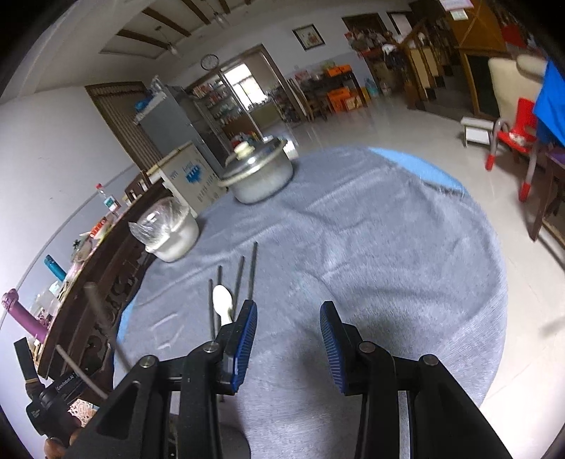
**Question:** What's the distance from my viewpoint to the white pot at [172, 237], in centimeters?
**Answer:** 51.2 centimeters.

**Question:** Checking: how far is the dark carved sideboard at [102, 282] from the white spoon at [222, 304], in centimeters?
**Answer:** 48.1 centimeters.

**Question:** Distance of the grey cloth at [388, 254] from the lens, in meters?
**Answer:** 0.257 meters.

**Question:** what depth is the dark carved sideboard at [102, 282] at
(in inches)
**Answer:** 18.8 inches.

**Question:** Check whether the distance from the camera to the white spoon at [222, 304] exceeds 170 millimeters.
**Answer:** Yes.

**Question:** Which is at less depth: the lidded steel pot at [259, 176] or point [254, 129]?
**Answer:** The lidded steel pot at [259, 176].

